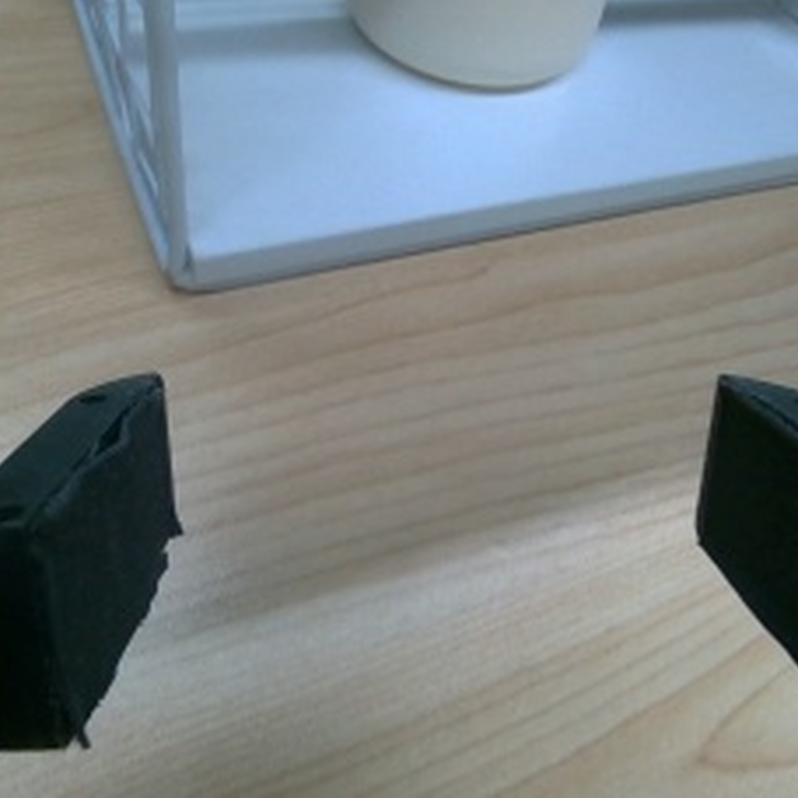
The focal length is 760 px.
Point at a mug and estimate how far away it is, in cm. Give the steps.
Location: (484, 15)
Edges: (355, 24), (600, 24)
Apparent size = 600 − 355 = 245 px
Real size ≈ 7.8 cm
Depth = focal length × real size / apparent size = 760 × 7.8 / 245 = 24.2 cm
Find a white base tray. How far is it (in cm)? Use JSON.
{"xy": [355, 152], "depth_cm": 21.5}
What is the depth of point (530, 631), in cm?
15.4
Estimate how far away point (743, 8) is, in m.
0.303
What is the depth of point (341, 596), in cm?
15.3
